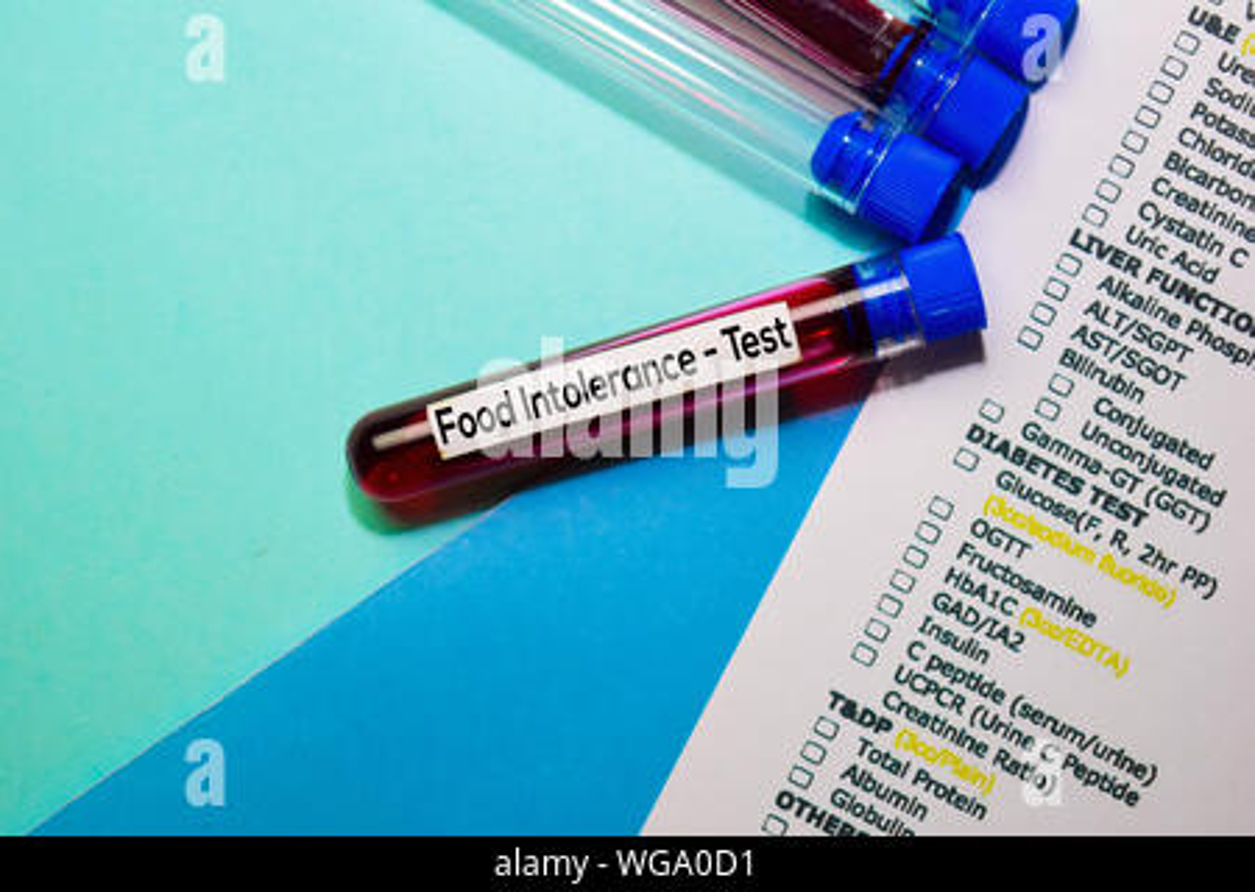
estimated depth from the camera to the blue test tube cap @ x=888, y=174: 9 inches
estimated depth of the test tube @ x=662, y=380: 9 inches
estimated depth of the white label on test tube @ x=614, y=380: 9 inches
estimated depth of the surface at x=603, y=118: 10 inches
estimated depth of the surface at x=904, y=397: 10 inches
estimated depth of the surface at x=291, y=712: 10 inches
